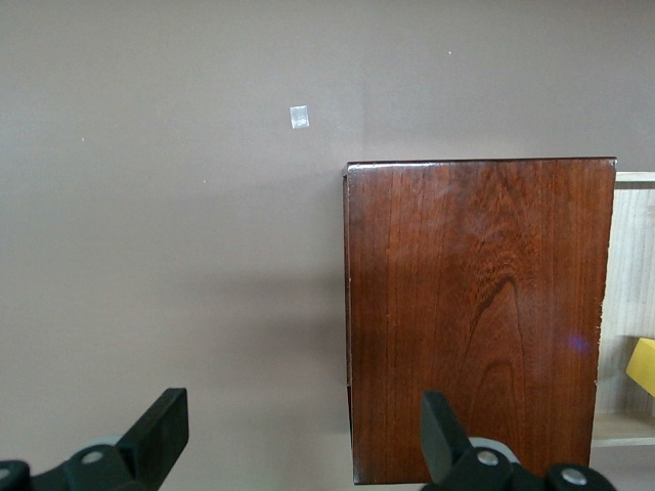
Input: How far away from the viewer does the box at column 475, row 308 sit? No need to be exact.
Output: around 16in
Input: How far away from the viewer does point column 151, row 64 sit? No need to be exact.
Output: around 22in
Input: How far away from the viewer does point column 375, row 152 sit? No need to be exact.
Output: around 23in
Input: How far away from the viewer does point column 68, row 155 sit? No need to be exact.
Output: around 22in
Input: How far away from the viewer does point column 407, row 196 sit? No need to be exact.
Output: around 15in
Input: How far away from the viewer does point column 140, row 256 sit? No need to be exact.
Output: around 23in
